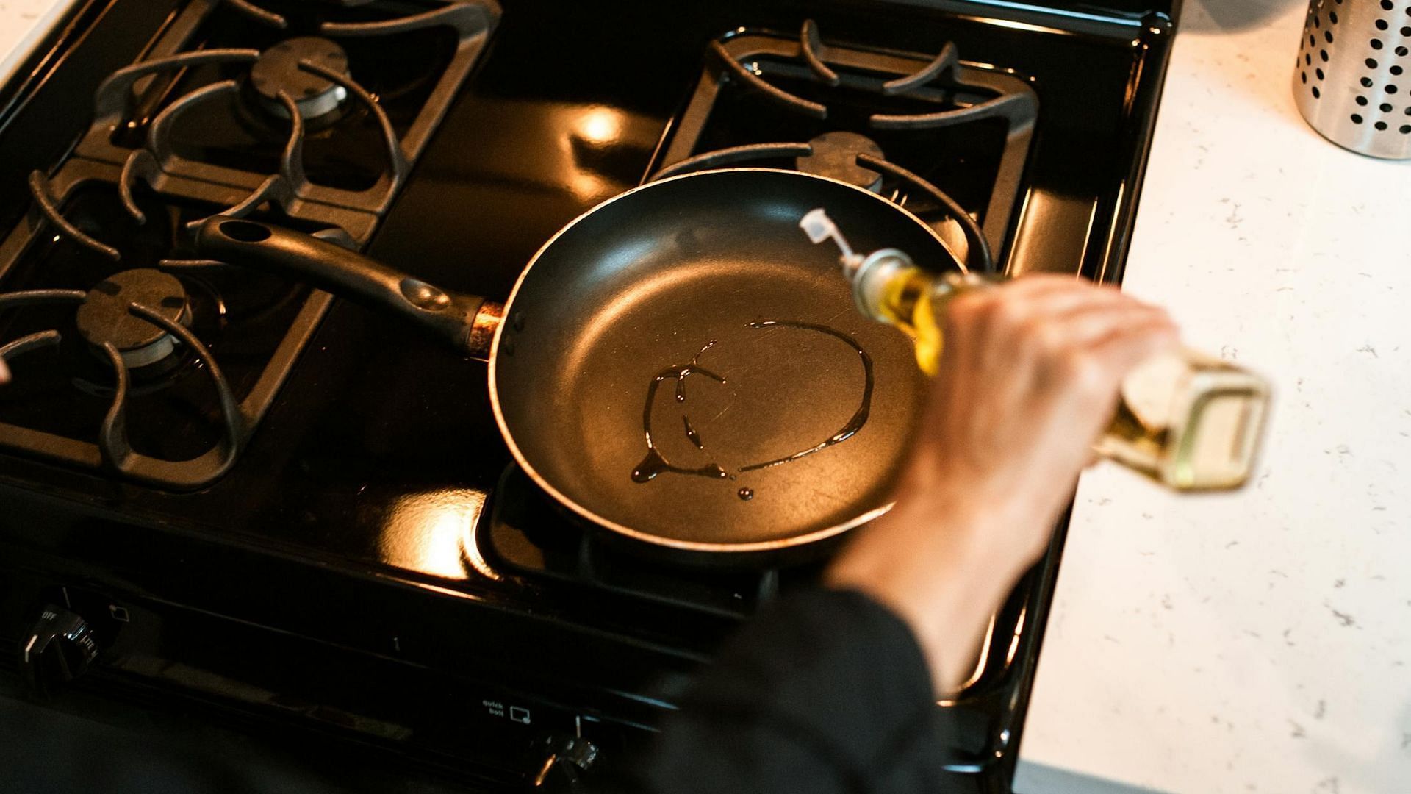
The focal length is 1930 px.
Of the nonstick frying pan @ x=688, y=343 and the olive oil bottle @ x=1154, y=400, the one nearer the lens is the olive oil bottle.
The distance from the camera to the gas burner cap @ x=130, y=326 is 1166 mm.
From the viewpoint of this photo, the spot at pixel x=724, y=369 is 1135 mm away.
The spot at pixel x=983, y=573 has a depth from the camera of 815 mm.
